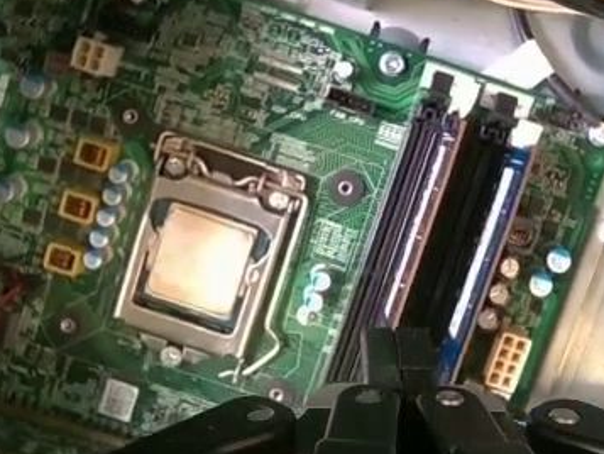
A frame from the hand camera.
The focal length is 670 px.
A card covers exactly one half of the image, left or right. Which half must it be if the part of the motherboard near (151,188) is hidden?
Left.
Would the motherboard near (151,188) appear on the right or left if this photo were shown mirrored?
Right.
